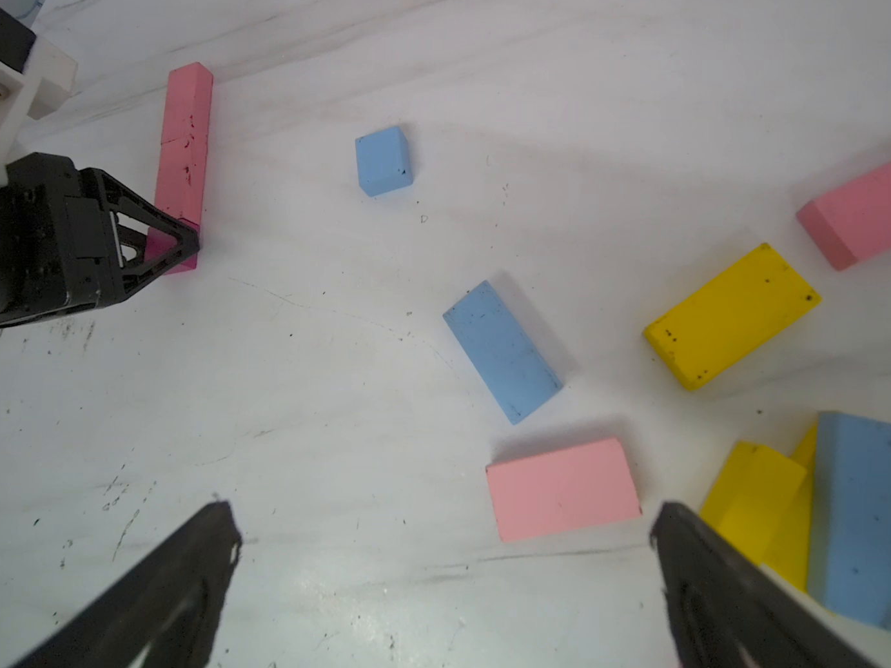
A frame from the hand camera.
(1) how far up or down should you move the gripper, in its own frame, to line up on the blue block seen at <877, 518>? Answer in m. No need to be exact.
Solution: 0.04 meters down
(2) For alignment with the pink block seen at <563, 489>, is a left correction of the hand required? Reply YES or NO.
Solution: NO
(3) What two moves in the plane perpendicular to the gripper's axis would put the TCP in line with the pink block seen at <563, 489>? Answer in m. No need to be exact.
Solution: 0.05 meters to the right, 0.07 meters down
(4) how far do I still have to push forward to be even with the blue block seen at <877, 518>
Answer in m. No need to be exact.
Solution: about 0.03 meters
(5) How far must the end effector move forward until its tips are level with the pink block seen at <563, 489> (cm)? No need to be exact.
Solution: about 7 centimeters
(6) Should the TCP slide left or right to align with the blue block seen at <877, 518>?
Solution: right
